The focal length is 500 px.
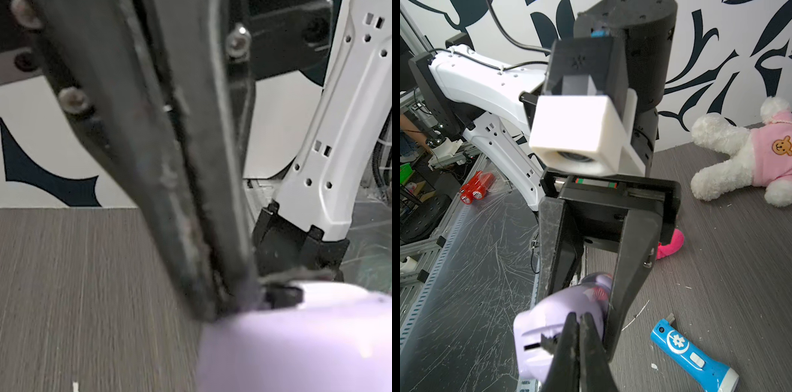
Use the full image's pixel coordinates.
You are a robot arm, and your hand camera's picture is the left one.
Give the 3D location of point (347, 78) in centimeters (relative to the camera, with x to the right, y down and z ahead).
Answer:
(12.2, -8.7, 38.4)

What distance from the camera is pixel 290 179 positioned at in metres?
0.42

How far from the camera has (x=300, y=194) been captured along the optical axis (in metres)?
0.41

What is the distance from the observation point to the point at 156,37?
74mm

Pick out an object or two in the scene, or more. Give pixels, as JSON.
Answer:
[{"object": "plug", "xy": [281, 295]}]

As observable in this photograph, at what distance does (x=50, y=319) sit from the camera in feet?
1.76

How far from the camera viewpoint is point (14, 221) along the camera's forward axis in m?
0.67

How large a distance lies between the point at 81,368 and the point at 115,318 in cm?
6.5

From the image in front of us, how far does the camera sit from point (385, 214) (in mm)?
739

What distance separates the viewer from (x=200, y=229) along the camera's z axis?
2.74 inches

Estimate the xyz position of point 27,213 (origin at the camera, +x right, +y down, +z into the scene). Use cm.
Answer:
(-20.0, 2.0, 68.5)

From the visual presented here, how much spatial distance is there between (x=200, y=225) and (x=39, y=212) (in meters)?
0.65

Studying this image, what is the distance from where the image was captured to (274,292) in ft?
0.24
